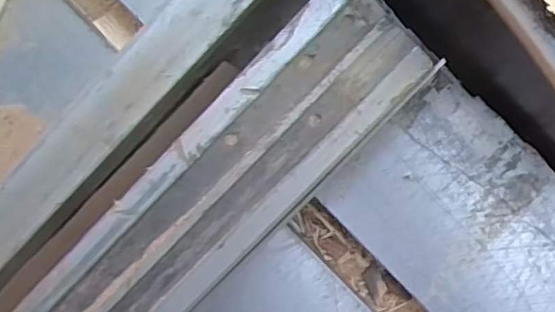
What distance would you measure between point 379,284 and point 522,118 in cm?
10.6

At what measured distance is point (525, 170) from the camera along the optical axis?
0.786 ft

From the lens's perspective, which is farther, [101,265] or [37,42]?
[37,42]

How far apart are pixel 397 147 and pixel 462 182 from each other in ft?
0.112

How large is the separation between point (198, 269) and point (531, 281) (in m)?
0.150

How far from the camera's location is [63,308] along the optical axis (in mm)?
216

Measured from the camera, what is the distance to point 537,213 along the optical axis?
239 mm

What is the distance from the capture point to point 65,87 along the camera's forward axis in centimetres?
28.3

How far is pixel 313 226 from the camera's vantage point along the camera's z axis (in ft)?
0.897

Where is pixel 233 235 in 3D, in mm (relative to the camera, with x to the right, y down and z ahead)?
(-17, 31, 213)

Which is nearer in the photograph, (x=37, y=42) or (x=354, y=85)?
(x=354, y=85)

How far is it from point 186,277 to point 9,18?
0.165 metres

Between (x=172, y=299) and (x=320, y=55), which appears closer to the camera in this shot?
(x=320, y=55)

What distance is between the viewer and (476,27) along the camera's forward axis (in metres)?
0.240

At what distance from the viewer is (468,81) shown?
24.3 cm

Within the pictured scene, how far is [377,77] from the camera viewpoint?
0.201 m

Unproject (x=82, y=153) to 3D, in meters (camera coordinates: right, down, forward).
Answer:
(-0.069, -0.001, 0.205)

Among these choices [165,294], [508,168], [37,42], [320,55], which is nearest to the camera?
[320,55]

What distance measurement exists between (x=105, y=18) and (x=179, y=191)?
0.413ft

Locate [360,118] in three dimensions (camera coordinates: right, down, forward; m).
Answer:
(0.031, -0.014, 0.202)

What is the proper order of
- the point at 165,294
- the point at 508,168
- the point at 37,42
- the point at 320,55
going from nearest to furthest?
the point at 320,55 < the point at 165,294 < the point at 508,168 < the point at 37,42

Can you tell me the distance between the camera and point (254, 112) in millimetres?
198

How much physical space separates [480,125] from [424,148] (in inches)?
1.09
